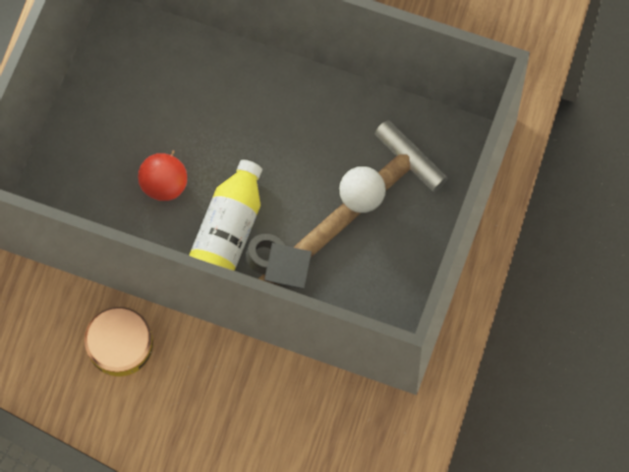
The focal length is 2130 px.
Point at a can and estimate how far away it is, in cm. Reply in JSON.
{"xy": [119, 341], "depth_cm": 268.9}
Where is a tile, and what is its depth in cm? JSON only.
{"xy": [288, 265], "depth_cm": 269.6}
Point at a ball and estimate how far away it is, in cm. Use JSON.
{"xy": [362, 189], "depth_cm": 269.8}
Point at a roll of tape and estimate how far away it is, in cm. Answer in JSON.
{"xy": [257, 244], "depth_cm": 271.1}
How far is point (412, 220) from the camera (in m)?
2.769
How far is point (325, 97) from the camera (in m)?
2.828
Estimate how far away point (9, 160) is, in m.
2.724
